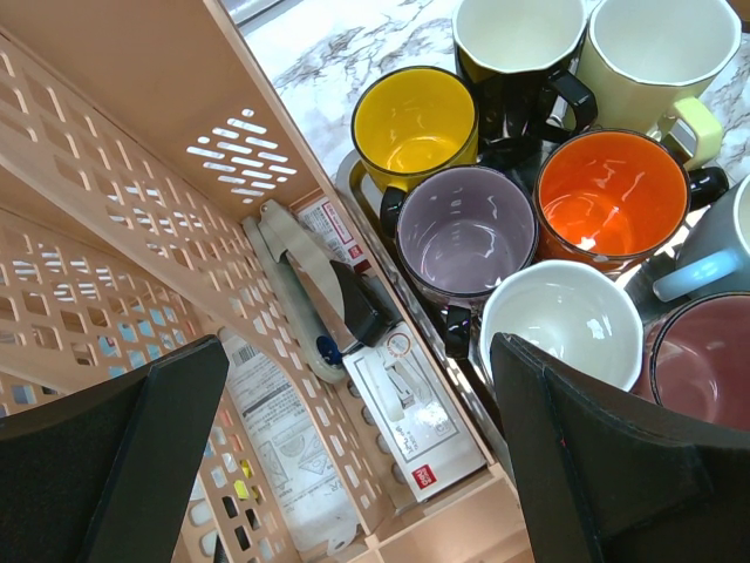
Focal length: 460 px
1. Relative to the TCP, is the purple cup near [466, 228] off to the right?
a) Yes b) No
a)
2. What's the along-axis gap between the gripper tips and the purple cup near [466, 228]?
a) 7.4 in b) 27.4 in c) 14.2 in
a)
